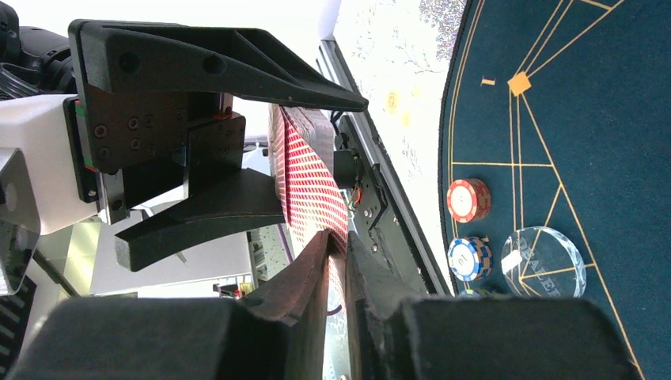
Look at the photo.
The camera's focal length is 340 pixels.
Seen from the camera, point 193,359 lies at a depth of 3 cm.
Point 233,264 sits 245 cm from the camera.
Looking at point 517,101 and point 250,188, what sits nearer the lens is point 250,188.
